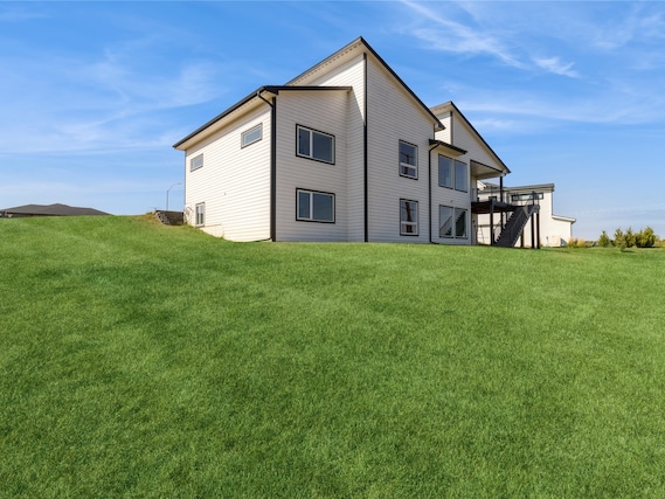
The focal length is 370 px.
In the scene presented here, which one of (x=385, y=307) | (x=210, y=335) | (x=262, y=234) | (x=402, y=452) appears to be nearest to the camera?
(x=402, y=452)

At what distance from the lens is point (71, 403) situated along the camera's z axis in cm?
412

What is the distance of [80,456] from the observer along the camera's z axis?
3457 mm

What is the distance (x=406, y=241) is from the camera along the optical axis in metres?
18.5

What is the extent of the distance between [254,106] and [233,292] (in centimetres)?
1122

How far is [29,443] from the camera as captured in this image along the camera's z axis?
3643 mm

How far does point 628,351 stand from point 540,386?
1.90 m

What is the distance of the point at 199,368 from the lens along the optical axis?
4.65m

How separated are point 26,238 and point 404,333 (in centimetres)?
1448

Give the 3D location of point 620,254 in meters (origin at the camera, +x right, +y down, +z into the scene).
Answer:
(19.00, 0.31, 24.07)

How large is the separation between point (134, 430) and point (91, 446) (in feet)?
1.17

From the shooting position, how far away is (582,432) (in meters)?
3.53

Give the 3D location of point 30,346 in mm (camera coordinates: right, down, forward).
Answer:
(-4152, 1338, 5324)

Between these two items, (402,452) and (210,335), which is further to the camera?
(210,335)

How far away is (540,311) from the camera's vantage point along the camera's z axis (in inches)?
251

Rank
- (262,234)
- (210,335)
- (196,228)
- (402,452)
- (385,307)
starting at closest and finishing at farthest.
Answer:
(402,452), (210,335), (385,307), (262,234), (196,228)

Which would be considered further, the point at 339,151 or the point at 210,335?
the point at 339,151

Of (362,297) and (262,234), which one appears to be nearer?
(362,297)

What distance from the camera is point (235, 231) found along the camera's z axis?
17.1m

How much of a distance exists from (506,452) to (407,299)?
3606mm

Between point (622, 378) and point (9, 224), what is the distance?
71.6 ft

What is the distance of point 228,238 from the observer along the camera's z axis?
685 inches

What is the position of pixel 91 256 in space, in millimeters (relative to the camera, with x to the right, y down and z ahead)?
(-6698, 194, 10699)
